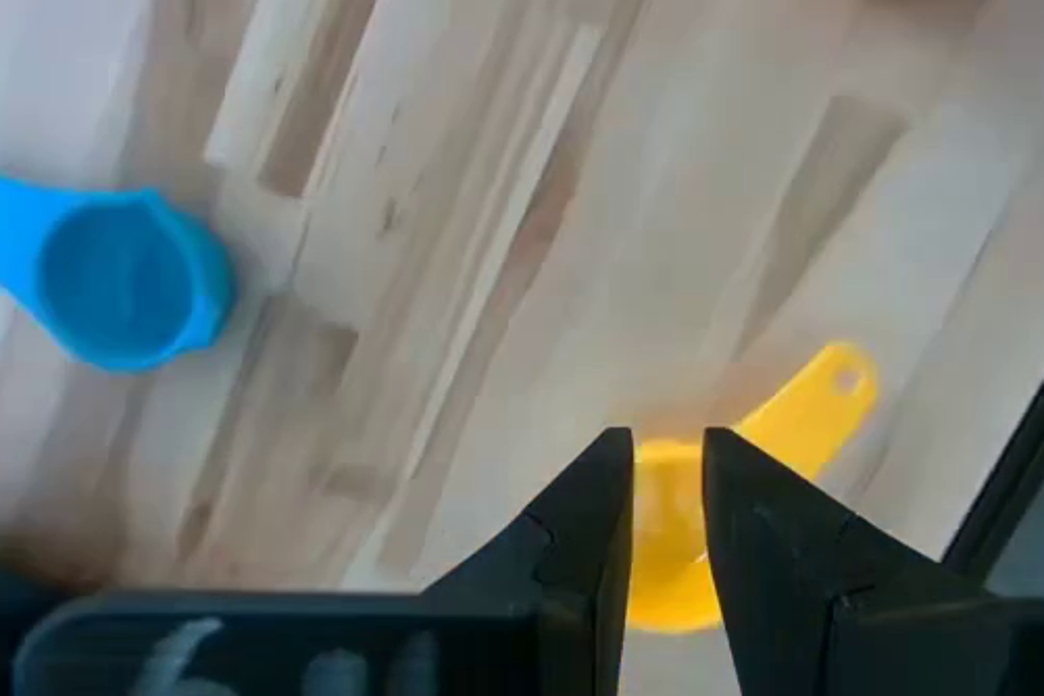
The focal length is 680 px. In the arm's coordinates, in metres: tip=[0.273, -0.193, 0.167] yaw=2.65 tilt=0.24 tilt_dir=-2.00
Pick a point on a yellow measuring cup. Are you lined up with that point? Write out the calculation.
Yellow measuring cup: pixel (805, 421)
Going straight down, the gripper lands at: (645, 341)
Offset right in the picture: about 0.059 m
Offset up in the picture: about -0.026 m
Picture right, in the arm's axes = (cos(yaw), sin(yaw)) = (cos(2.65), sin(2.65)) = (-0.882, 0.472)
Picture up, in the arm's axes = (-sin(yaw), cos(yaw)) = (-0.472, -0.882)
Move = offset right * picture right + offset up * picture up = 0.059 * (-0.882, 0.472) + (-0.026) * (-0.472, -0.882) = (-0.040, 0.051) m
Target = tip + move = (0.273, -0.193) + (-0.040, 0.051) = (0.233, -0.142) m
Length of the move = sqrt((-0.040)^2 + 0.051^2) = 0.065 m
Lined up (within 0.02 m)? 0.065 >= 0.02, so no
